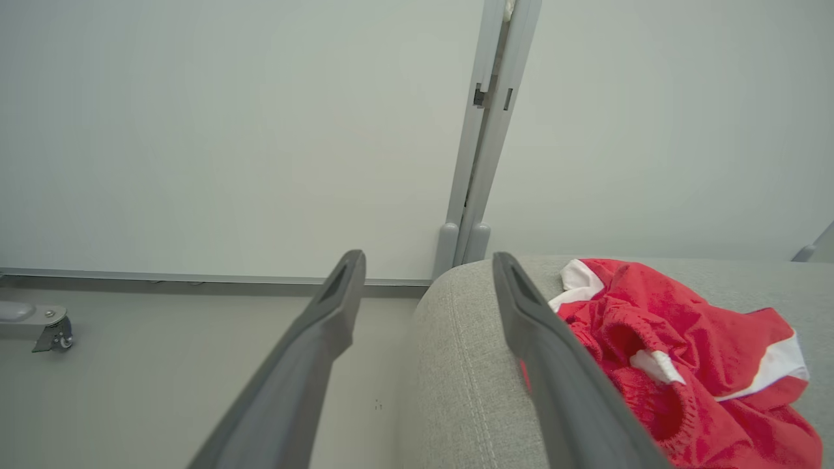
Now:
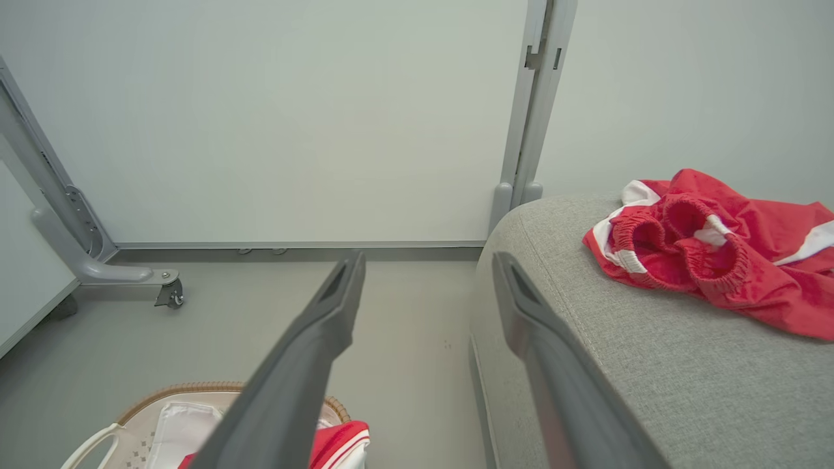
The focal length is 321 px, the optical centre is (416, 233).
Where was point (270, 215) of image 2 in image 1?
[182, 246]
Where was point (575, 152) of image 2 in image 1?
[523, 195]
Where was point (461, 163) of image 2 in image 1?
[403, 200]
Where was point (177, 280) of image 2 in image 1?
[65, 319]
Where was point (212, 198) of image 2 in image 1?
[110, 224]
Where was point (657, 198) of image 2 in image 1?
[599, 286]
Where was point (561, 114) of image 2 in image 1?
[510, 157]
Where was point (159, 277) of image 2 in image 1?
[41, 316]
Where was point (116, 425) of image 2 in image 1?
out of view
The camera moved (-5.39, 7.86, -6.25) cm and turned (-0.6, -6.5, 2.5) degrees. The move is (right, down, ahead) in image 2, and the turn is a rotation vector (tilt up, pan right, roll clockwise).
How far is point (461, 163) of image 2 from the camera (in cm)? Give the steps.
In image 1: (403, 200)
Lens distortion: small
Corrected for the turn = (403, 200) rotated by (0.6, 6.5, -2.5) degrees = (438, 196)
Shift in y = 196 - 163 = 33 px
Pixels from centre = 196 - 233 = -37 px
Depth = (focal length * move down - pixels from centre * move ahead) / shift = (321 * 7.86 - (-37) * (-6.25)) / 33 = (2523.06 - 231.25) / 33 = 2291.81 / 33 = 69.4 cm
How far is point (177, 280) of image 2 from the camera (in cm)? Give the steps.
In image 1: (65, 319)
Lens distortion: too large to triangulate
Estimated depth ~ 69.7 cm
